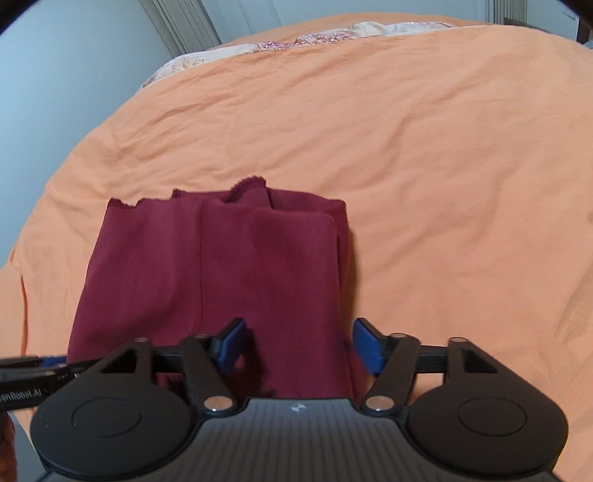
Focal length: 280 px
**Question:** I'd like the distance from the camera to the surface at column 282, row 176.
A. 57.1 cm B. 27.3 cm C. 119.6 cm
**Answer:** B

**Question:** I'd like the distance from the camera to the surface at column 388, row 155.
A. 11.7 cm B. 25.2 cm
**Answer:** B

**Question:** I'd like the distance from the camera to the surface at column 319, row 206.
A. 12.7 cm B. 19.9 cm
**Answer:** B

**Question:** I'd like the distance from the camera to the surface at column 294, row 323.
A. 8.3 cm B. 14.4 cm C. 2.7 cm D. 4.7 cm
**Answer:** B

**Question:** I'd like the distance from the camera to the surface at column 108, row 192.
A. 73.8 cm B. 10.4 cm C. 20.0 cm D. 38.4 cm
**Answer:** D

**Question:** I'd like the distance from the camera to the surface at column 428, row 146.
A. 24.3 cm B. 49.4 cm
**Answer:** A

